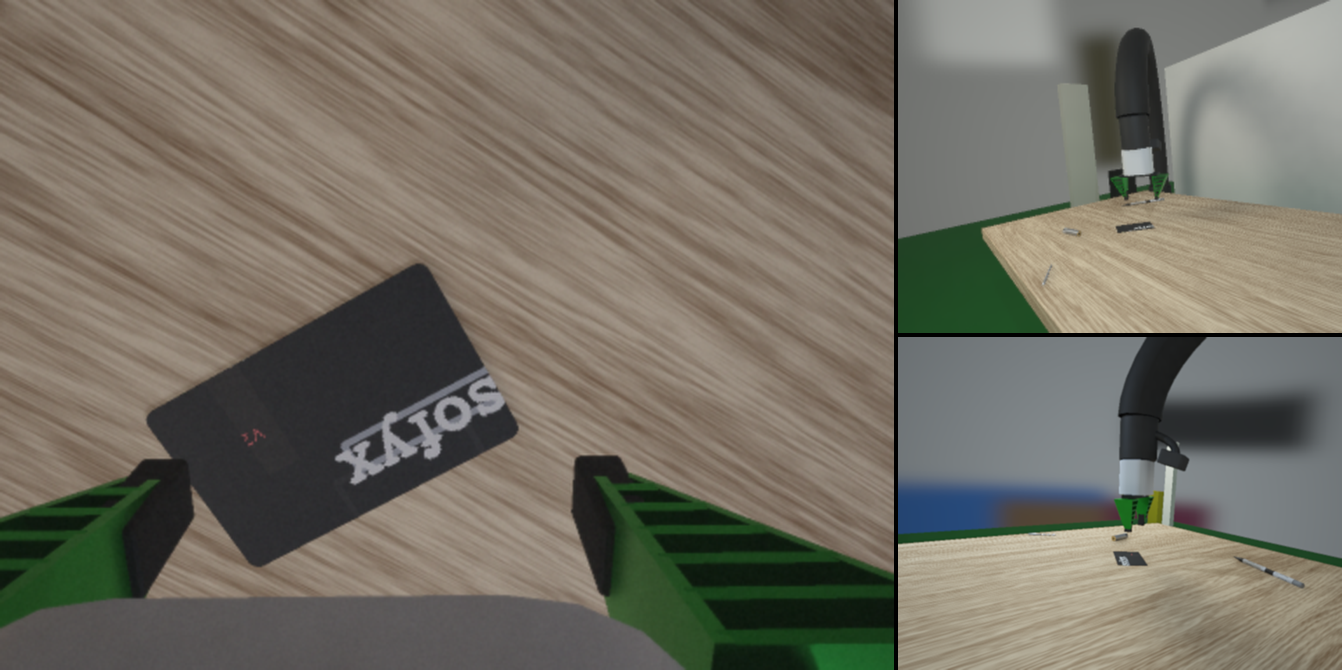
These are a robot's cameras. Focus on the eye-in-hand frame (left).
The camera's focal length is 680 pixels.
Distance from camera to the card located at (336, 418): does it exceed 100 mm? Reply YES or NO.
YES.

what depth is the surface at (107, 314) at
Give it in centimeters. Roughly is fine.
Approx. 17 cm.

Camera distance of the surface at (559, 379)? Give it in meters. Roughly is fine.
Approx. 0.18 m.

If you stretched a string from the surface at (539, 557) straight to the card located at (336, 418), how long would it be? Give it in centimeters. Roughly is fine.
Approx. 7 cm.

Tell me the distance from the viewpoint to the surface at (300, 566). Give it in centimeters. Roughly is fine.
Approx. 20 cm.

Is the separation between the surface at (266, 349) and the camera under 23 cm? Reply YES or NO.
YES.

